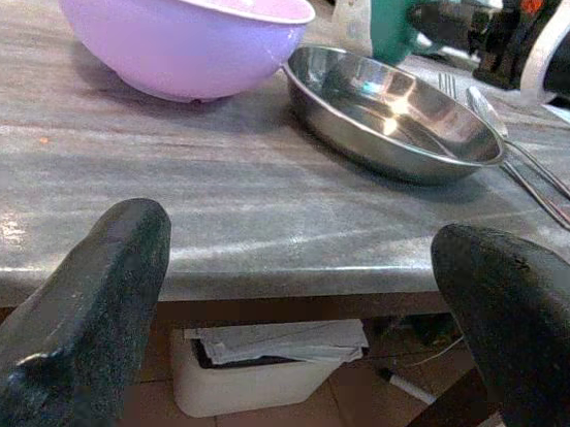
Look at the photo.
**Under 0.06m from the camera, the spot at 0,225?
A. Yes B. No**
B

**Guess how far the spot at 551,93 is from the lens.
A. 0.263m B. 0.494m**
A

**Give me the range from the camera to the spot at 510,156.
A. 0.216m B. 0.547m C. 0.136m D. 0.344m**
D

